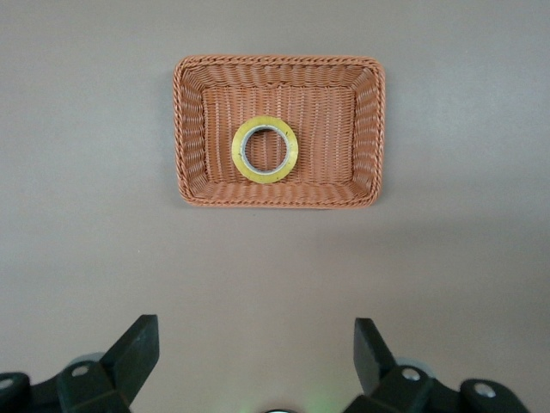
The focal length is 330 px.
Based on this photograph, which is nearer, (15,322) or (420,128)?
(420,128)

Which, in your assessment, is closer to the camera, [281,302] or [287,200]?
[287,200]

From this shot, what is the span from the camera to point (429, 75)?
23.37 inches

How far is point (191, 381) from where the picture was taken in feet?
2.260

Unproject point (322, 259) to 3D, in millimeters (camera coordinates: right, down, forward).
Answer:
(87, 95, 647)

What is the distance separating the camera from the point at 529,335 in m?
0.665

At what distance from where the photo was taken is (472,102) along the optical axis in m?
0.600

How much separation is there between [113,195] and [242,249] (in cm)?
26.7

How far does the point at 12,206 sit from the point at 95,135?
21.7 cm

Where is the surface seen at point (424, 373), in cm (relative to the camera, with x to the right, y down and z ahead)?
(4.7, 5.2, 10.5)

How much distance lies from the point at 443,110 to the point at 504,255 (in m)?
0.307

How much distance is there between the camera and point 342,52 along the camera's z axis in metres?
0.590

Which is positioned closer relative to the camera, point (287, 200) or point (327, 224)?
point (287, 200)

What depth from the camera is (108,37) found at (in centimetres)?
59.0

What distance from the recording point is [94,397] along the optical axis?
9.3cm

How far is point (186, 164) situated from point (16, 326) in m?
0.500

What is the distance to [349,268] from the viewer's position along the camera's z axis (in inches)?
25.52
